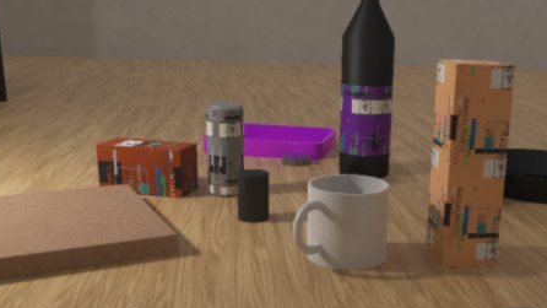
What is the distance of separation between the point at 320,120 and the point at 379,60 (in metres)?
0.660

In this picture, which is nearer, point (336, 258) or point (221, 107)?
point (336, 258)

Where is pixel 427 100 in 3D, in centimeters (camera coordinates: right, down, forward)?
(52.3, -18.7, 221.9)

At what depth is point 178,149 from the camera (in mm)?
983

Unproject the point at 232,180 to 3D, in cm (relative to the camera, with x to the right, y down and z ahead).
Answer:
(-5.9, 4.0, 98.8)

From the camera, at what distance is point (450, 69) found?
68.1 centimetres

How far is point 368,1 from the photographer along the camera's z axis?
3.540ft

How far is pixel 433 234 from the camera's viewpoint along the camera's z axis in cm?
74.1

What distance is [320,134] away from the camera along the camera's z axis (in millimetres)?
1428

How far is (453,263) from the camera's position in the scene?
0.706 m

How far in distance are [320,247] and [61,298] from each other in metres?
0.257

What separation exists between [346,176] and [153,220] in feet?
0.767

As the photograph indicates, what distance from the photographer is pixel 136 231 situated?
0.769 meters

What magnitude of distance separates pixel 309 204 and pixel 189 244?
0.175 meters

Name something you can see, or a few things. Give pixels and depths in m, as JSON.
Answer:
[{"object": "box", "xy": [469, 161], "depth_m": 0.683}, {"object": "mug", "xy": [345, 221], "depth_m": 0.694}, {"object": "bottle", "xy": [367, 90], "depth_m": 1.079}]

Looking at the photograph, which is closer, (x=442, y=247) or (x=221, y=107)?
(x=442, y=247)

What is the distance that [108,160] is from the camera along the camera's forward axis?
39.89 inches
